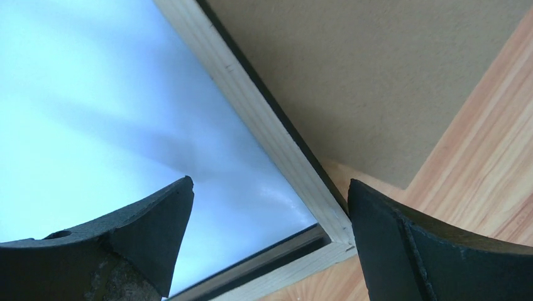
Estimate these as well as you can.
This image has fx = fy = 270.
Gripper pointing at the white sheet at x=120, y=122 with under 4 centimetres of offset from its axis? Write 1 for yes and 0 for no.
0
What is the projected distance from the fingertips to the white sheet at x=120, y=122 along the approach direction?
Depth-wise, along the approach, the white sheet at x=120, y=122 lies in front of the fingers by 1.1 inches.
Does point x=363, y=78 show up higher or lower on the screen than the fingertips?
In the photo, point x=363, y=78 appears higher than the fingertips.
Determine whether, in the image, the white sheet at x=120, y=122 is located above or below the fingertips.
In the image, the white sheet at x=120, y=122 is above the fingertips.
